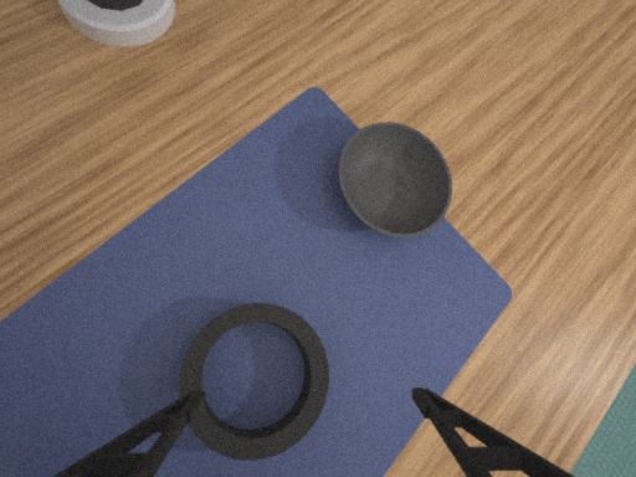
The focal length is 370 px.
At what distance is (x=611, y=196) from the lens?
409 mm

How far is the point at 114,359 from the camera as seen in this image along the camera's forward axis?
0.260 m

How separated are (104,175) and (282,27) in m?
0.211

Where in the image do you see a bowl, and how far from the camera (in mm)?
[395, 179], 343 mm

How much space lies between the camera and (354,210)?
0.972 ft

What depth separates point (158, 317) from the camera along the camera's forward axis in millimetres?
273

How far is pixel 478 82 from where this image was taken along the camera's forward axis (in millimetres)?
400

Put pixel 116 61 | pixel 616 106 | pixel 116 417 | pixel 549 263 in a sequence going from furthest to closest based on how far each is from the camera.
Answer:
1. pixel 616 106
2. pixel 549 263
3. pixel 116 61
4. pixel 116 417

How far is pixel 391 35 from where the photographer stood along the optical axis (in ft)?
1.266

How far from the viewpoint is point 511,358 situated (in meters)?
0.335

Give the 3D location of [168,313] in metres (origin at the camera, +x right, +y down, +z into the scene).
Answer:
(-0.110, 0.055, 0.275)

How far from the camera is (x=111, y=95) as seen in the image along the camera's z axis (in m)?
0.302

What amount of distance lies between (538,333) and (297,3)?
391 millimetres

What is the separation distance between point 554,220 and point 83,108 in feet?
1.453

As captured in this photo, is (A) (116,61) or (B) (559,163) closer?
(A) (116,61)

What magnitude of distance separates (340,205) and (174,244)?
141 mm

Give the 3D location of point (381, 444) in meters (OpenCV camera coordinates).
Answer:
(0.050, 0.160, 0.291)

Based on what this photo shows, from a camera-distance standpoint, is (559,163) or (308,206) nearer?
(308,206)
